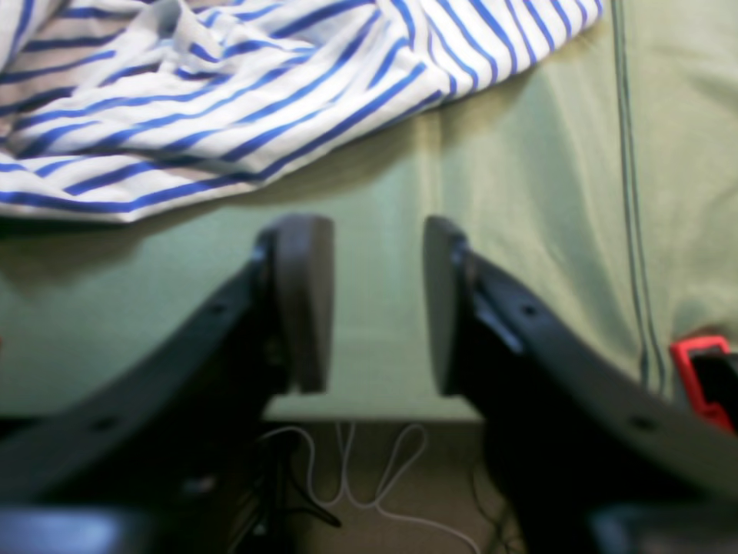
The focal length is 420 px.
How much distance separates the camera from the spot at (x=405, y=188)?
263 mm
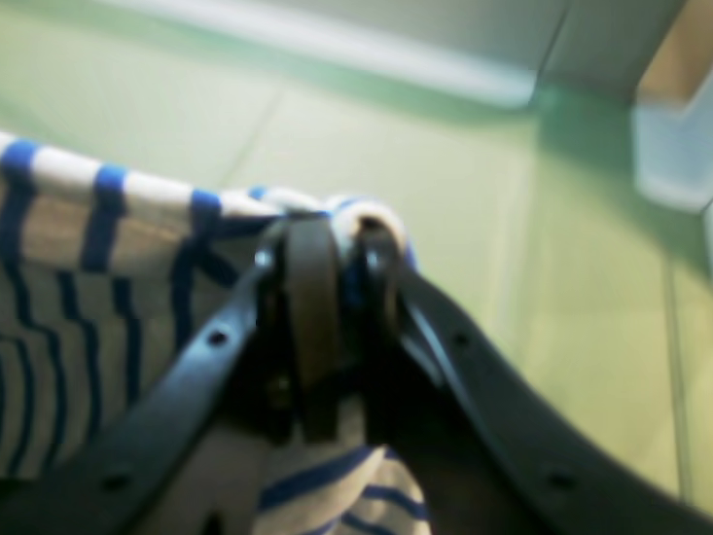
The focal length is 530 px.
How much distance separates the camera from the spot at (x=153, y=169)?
470 mm
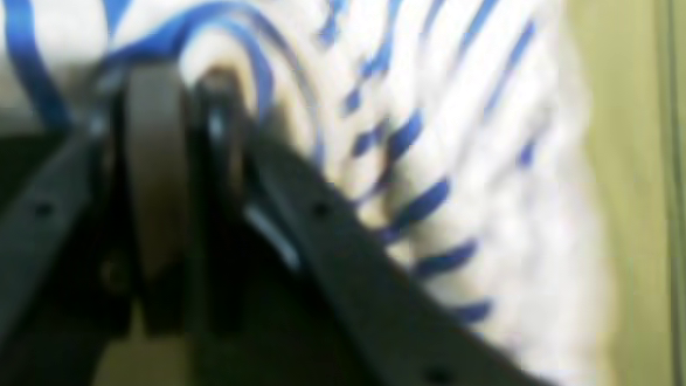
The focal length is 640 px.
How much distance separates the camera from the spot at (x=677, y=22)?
339 mm
